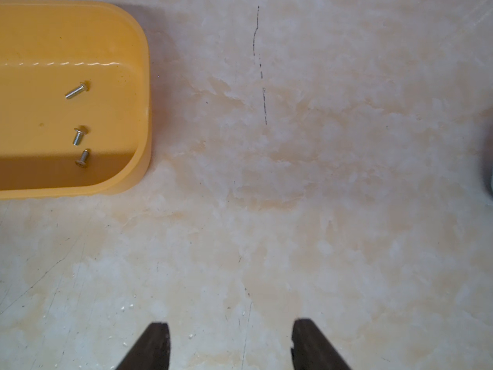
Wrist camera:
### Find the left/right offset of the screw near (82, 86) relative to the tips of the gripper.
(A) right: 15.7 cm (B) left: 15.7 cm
(B)

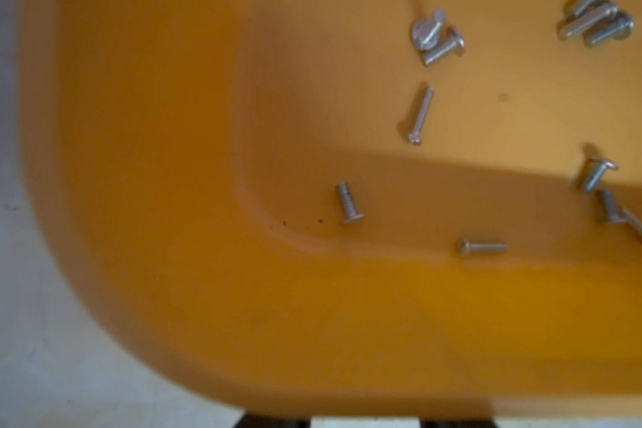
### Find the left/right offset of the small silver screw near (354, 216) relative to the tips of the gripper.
Left: 0.3 cm

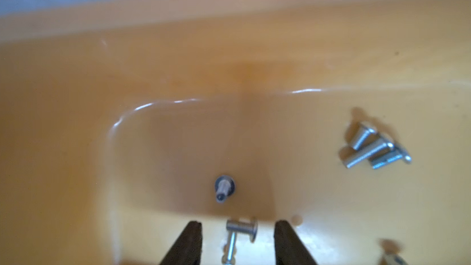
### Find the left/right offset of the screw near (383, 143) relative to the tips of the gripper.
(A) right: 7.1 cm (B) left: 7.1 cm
(A)

